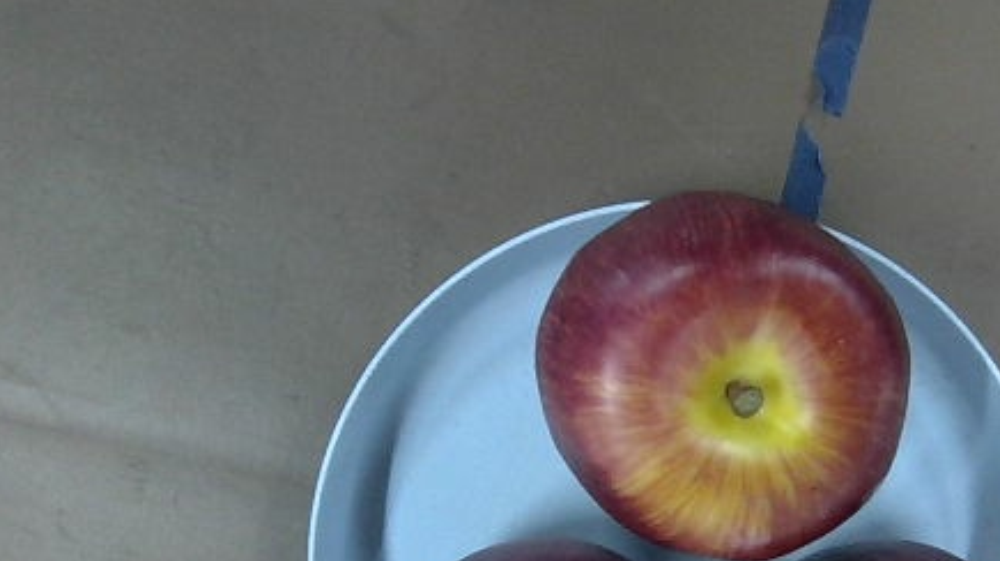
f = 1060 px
Q1. how wide the apple at x=722, y=352 is?
A1. The apple at x=722, y=352: about 76 millimeters.

Q2. Find the distance between the apple at x=722, y=352 and the camera.
A2. It's 202 millimeters away.

